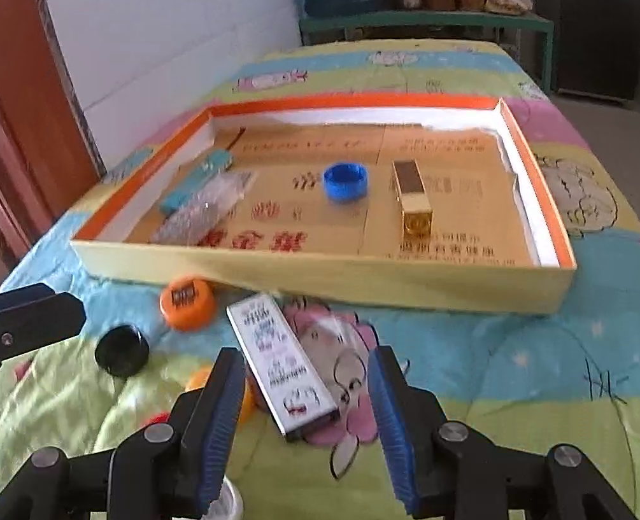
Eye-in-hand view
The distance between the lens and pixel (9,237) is 36.6 cm.
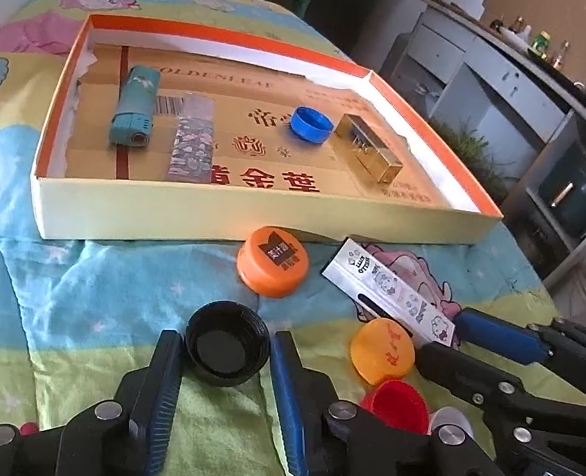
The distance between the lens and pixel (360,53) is 237.9 cm.
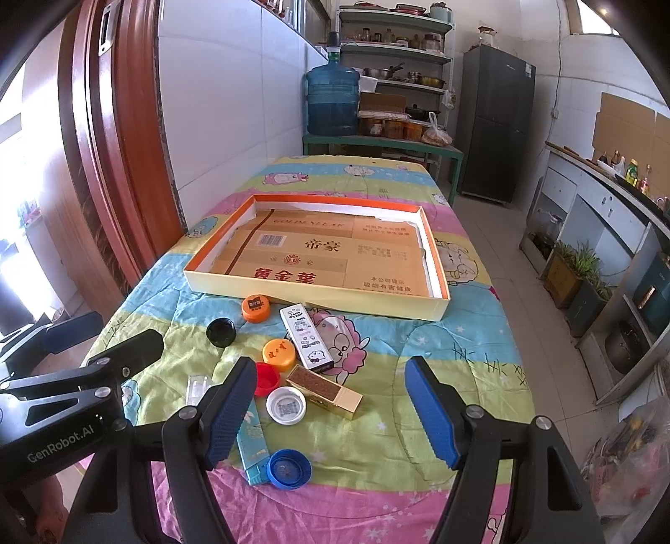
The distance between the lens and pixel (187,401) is 17.6 cm.
